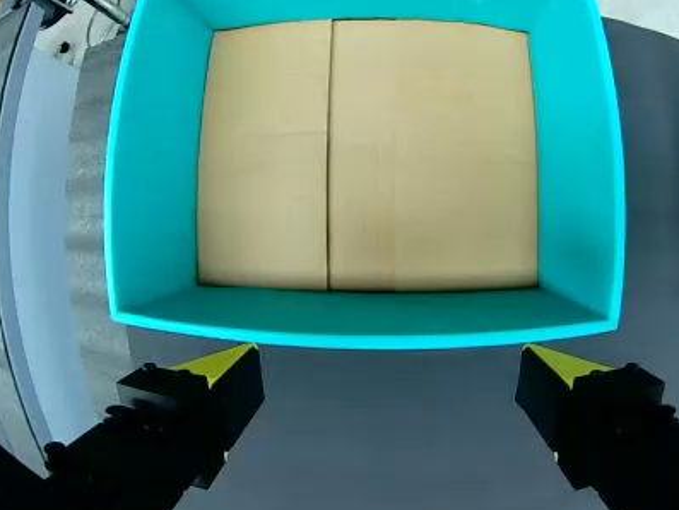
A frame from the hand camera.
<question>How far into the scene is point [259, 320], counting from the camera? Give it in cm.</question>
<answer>I'd say 25 centimeters.</answer>
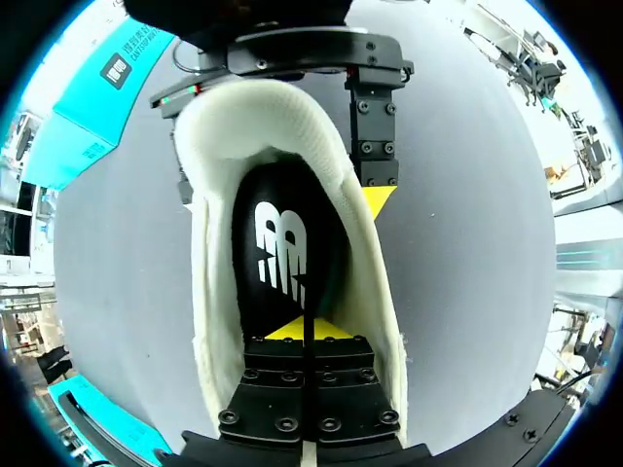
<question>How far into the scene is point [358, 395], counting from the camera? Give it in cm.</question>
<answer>I'd say 5 centimeters.</answer>
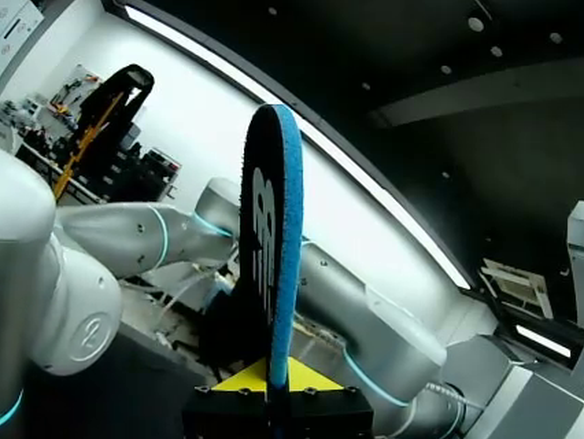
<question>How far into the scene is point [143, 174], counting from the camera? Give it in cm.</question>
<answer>I'd say 242 centimeters.</answer>
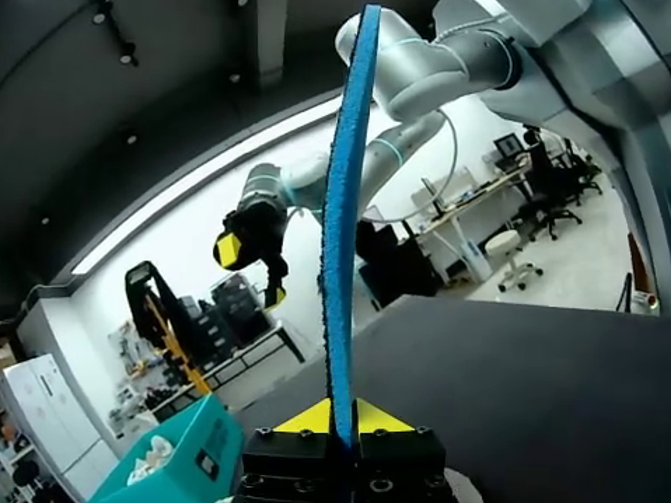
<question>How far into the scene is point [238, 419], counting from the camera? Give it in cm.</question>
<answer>I'd say 76 centimeters.</answer>
